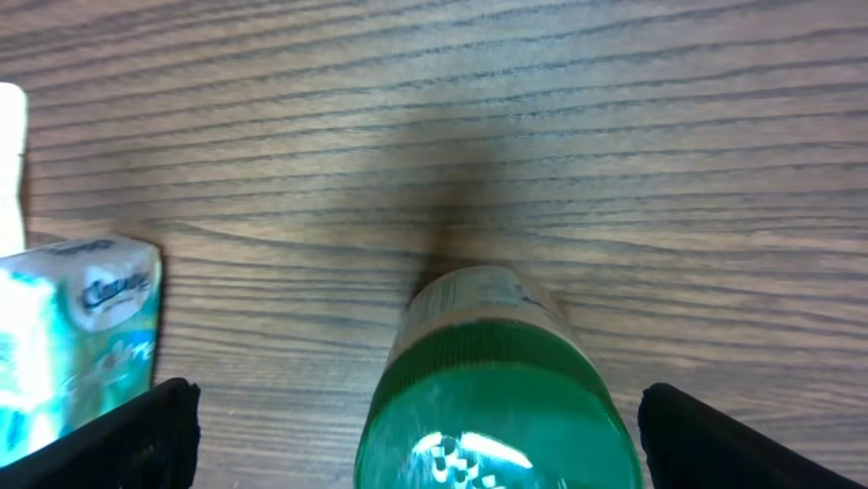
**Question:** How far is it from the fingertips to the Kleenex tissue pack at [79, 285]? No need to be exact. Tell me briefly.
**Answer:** Close to 0.13m.

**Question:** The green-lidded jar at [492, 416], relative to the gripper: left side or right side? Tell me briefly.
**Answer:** Going by the photo, right.

